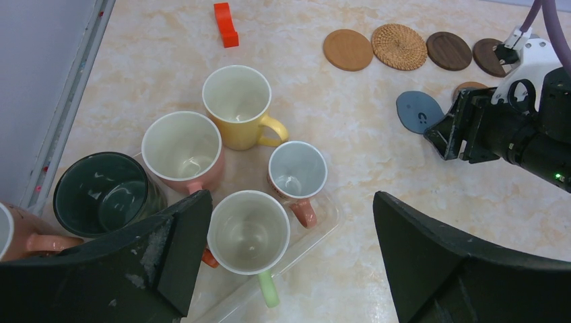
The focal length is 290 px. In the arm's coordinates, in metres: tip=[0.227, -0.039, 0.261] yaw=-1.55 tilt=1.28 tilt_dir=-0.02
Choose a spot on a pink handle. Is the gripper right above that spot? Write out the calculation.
Pink handle: at (302, 208)
Where the gripper would land: (268, 249)
Offset right in the image ≈ 0.036 m
Offset up in the image ≈ 0.041 m
Image right, in the arm's axes = (cos(yaw), sin(yaw)) = (cos(-1.55), sin(-1.55)) = (0.021, -1.000)
Image up, in the arm's axes = (-sin(yaw), cos(yaw)) = (1.000, 0.021)
Move = offset right · image right + offset up · image up = 0.036 · (0.021, -1.000) + 0.041 · (1.000, 0.021) = (0.042, -0.035) m
New position = tip + move = (0.227, -0.039) + (0.042, -0.035) = (0.269, -0.074) m
Length of the move = √(0.042² + (-0.035)²) = 0.055 m
Lined up (within 0.02 m)? 0.055 ≥ 0.02, so no
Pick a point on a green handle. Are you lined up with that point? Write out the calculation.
Green handle: at (264, 276)
Where the gripper would land: (268, 249)
Offset right in the image ≈ -0.005 m
Offset up in the image ≈ -0.032 m
Image right, in the arm's axes = (cos(yaw), sin(yaw)) = (cos(-1.55), sin(-1.55)) = (0.021, -1.000)
Image up, in the arm's axes = (-sin(yaw), cos(yaw)) = (1.000, 0.021)
Move = offset right · image right + offset up · image up = -0.005 · (0.021, -1.000) + (-0.032) · (1.000, 0.021) = (-0.032, 0.004) m
New position = tip + move = (0.227, -0.039) + (-0.032, 0.004) = (0.195, -0.035) m
Length of the move = √((-0.032)² + 0.004²) = 0.032 m
Lined up (within 0.02 m)? 0.032 ≥ 0.02, so no
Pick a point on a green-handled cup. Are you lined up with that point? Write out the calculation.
Green-handled cup: at (248, 231)
Where the gripper would land: (268, 249)
Offset right in the image ≈ -0.024 m
Offset up in the image ≈ 0.026 m
Image right, in the arm's axes = (cos(yaw), sin(yaw)) = (cos(-1.55), sin(-1.55)) = (0.021, -1.000)
Image up, in the arm's axes = (-sin(yaw), cos(yaw)) = (1.000, 0.021)
Move = offset right · image right + offset up · image up = -0.024 · (0.021, -1.000) + 0.026 · (1.000, 0.021) = (0.025, 0.025) m
New position = tip + move = (0.227, -0.039) + (0.025, 0.025) = (0.252, -0.014) m
Length of the move = √(0.025² + 0.025²) = 0.035 m
Lined up (within 0.02 m)? 0.035 ≥ 0.02, so no
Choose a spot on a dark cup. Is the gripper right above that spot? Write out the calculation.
Dark cup: at (108, 195)
Where the gripper would land: (268, 249)
Offset right in the image ≈ -0.201 m
Offset up in the image ≈ 0.062 m
Image right, in the arm's axes = (cos(yaw), sin(yaw)) = (cos(-1.55), sin(-1.55)) = (0.021, -1.000)
Image up, in the arm's axes = (-sin(yaw), cos(yaw)) = (1.000, 0.021)
Move = offset right · image right + offset up · image up = -0.201 · (0.021, -1.000) + 0.062 · (1.000, 0.021) = (0.058, 0.202) m
New position = tip + move = (0.227, -0.039) + (0.058, 0.202) = (0.285, 0.163) m
Length of the move = √(0.058² + 0.202²) = 0.210 m
Lined up (within 0.02 m)? 0.210 ≥ 0.02, so no
